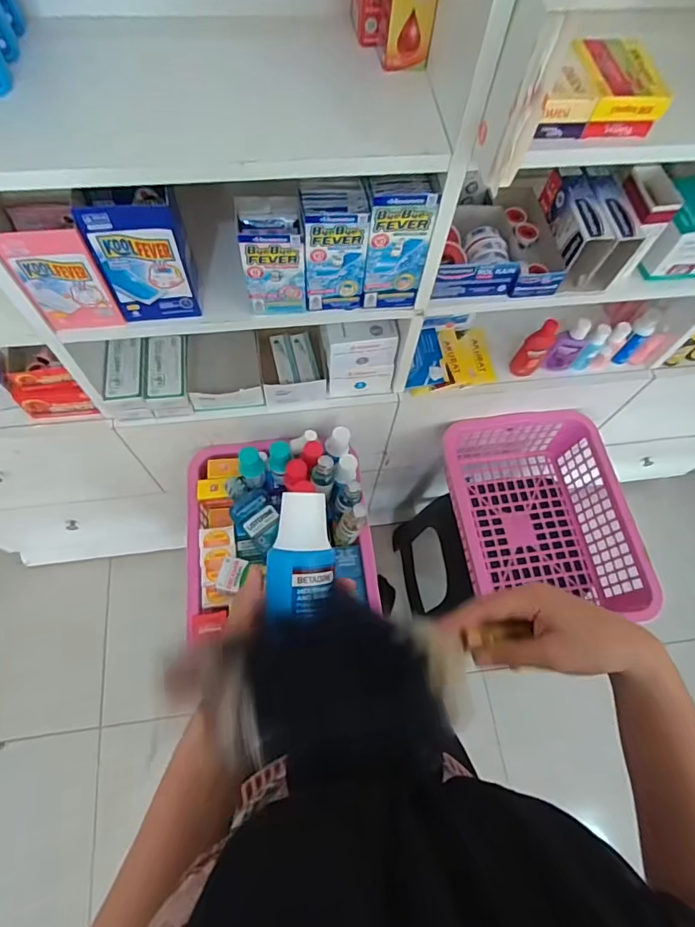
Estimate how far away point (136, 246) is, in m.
0.554
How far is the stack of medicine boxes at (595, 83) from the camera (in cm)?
49.7
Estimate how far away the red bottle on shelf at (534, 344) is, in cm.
85.0
